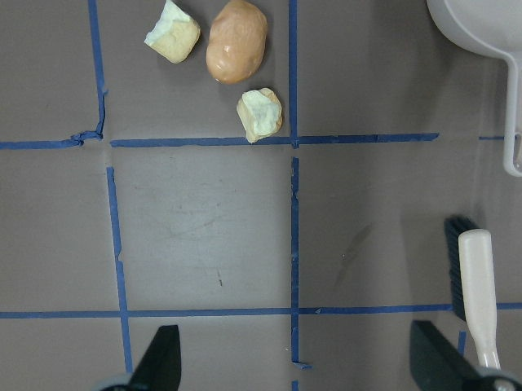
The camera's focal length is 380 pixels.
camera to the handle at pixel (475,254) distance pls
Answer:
It's 45.7cm away.
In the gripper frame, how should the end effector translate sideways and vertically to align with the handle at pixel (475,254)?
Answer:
Shift 24.3cm right and 4.6cm down.
